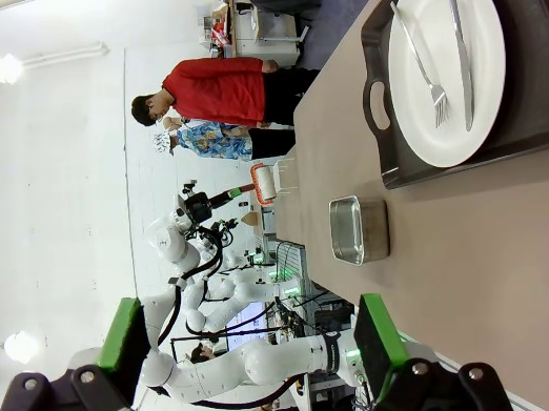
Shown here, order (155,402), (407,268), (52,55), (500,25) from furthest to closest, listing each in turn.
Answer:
(52,55), (155,402), (407,268), (500,25)

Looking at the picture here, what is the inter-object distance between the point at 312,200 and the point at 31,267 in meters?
4.905

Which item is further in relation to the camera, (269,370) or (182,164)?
(182,164)

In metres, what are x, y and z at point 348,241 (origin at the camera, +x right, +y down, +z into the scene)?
(0.160, 0.077, 0.810)

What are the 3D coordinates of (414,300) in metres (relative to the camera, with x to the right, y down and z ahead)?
(0.226, 0.151, 0.572)

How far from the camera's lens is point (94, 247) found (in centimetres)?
480.1

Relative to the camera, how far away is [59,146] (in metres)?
4.791

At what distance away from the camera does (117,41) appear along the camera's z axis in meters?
4.948

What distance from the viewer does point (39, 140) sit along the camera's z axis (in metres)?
4.715

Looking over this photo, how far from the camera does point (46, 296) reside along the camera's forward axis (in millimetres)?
4514

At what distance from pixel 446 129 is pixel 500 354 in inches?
10.96

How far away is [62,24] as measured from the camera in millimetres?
4260

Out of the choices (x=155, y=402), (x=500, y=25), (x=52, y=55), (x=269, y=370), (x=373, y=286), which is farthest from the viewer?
(x=52, y=55)

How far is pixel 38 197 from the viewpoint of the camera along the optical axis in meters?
4.641

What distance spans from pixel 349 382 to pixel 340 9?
3336 millimetres

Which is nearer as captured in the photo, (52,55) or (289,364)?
(289,364)

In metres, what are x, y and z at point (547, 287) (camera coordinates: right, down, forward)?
(0.265, 0.079, 0.297)

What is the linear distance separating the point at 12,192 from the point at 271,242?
3.755 metres

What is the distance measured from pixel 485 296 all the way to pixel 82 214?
5270 millimetres

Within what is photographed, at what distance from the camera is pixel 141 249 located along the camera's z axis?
4.983 metres

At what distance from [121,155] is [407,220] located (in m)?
5.084

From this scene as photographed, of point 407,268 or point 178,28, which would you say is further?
point 178,28

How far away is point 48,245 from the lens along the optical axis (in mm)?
4609
